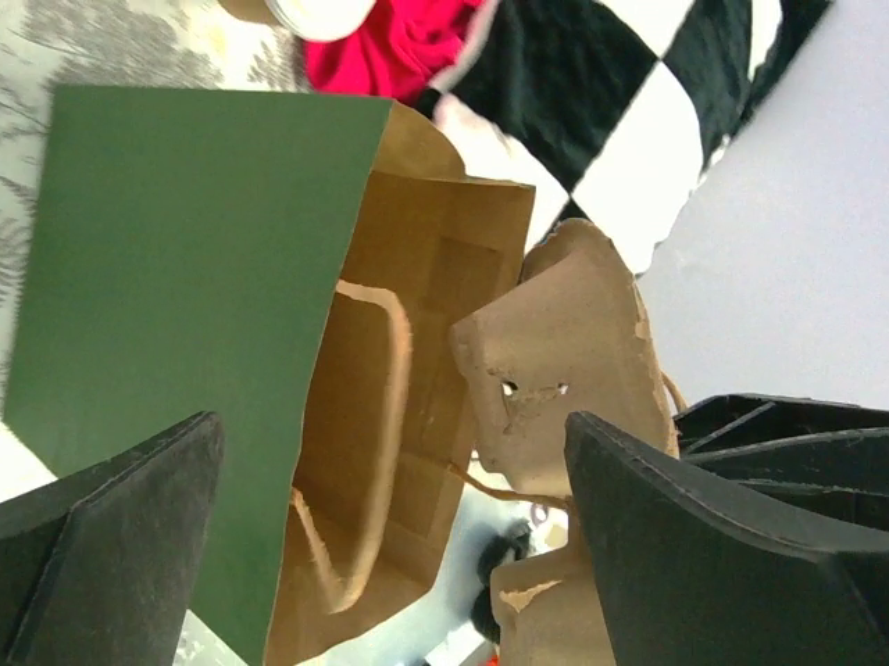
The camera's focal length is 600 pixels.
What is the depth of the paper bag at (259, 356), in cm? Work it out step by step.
Physical size ≈ 20.4 cm
Opposite edges: (214, 630), (302, 96)
Size in pixels = √((302 - 214)² + (630 - 96)²) = 541 px
Depth = focal length · physical size / size in pixels = 600 · 20.4 / 541 = 22.6 cm
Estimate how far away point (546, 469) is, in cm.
18.5
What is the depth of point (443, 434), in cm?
29.7
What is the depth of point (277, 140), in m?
0.221
